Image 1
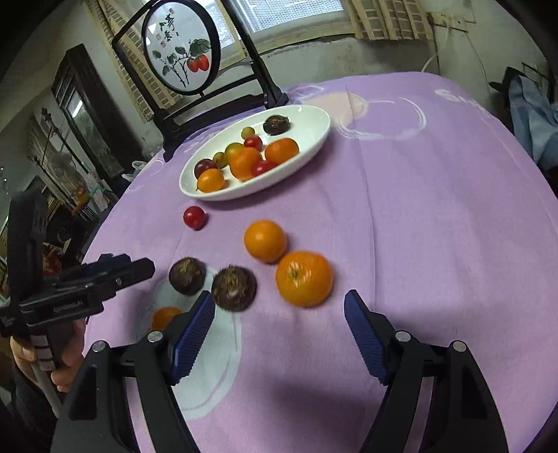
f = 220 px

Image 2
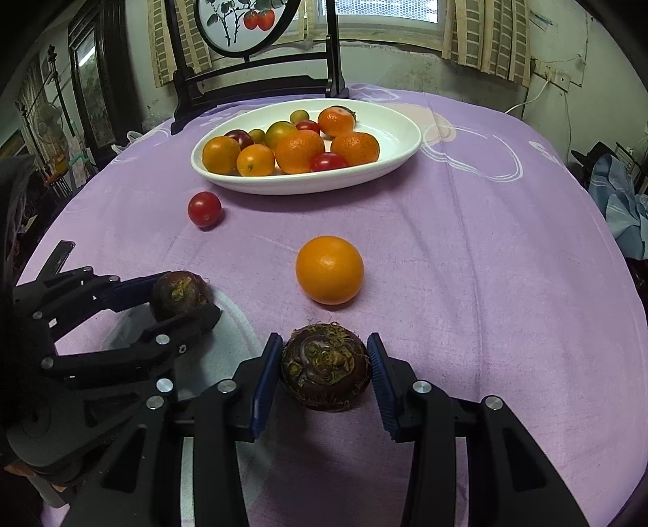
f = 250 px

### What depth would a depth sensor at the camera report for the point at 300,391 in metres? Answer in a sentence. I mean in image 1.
The camera is 0.121 m from the point at 300,391.

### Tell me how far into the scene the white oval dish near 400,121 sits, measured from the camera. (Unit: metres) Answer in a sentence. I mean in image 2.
I'd estimate 0.253 m.

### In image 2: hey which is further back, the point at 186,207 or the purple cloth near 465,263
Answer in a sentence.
That would be the point at 186,207.

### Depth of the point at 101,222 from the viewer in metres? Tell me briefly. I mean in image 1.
Approximately 1.571 m.

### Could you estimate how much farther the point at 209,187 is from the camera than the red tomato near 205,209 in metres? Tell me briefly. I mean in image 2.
Approximately 0.054 m.

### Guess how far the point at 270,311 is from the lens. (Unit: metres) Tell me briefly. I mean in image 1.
0.168 m or so.

